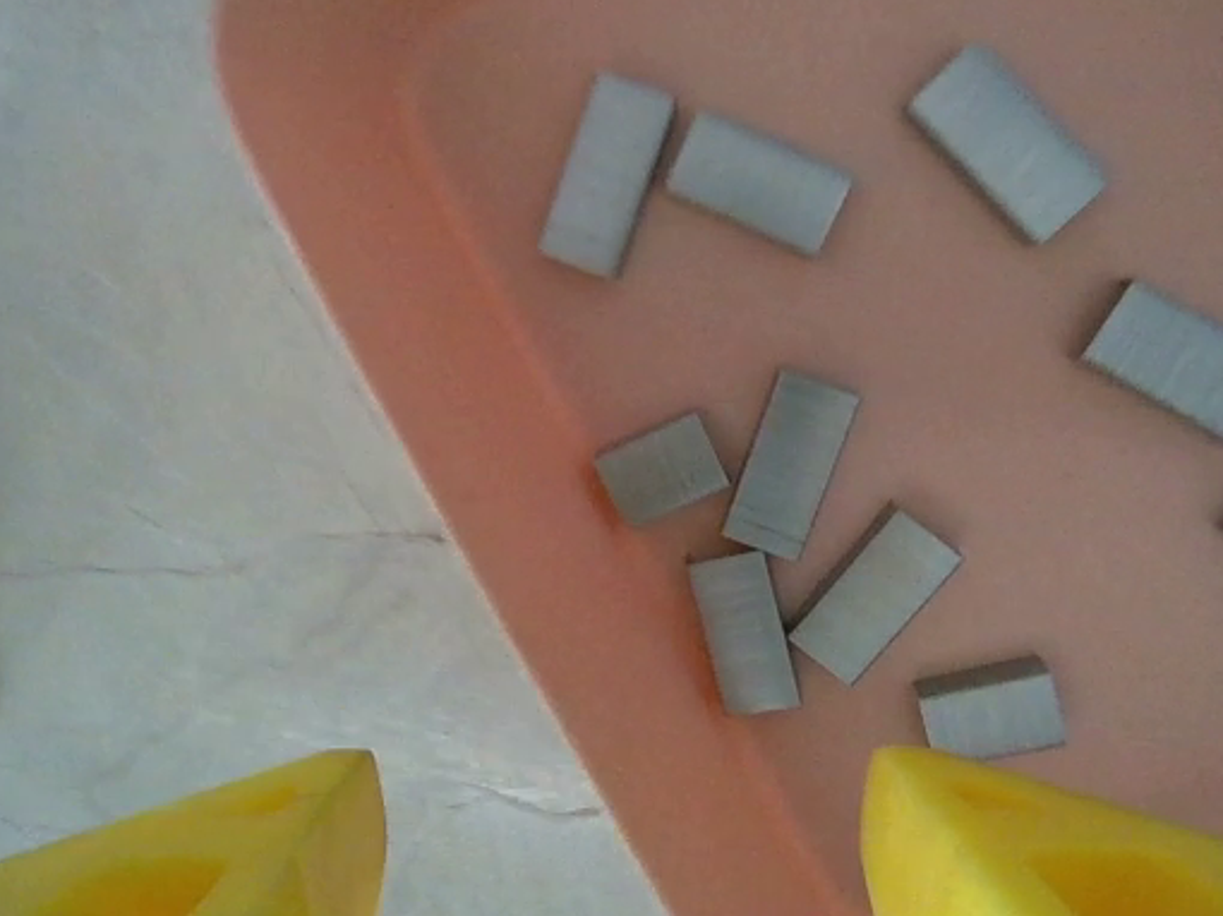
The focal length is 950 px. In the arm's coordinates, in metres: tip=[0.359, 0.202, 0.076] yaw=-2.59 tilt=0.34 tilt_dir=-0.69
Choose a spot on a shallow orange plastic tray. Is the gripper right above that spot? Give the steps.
Shallow orange plastic tray: at (418, 20)
Where the gripper would land: (648, 657)
Error right in the picture ≈ -0.034 m
Error up in the picture ≈ 0.090 m
Picture right, in the arm's axes = (cos(yaw), sin(yaw)) = (cos(-2.59), sin(-2.59)) = (-0.852, -0.524)
Picture up, in the arm's axes = (-sin(yaw), cos(yaw)) = (0.524, -0.852)
Move = error right × picture right + error up × picture up = -0.034 × (-0.852, -0.524) + 0.090 × (0.524, -0.852) = (0.076, -0.059) m
Goal = tip + move = (0.359, 0.202) + (0.076, -0.059) = (0.435, 0.143) m
Length of the move = √(0.076² + (-0.059)²) = 0.096 m
Lined up (within 0.02 m)? 0.096 ≥ 0.02, so no
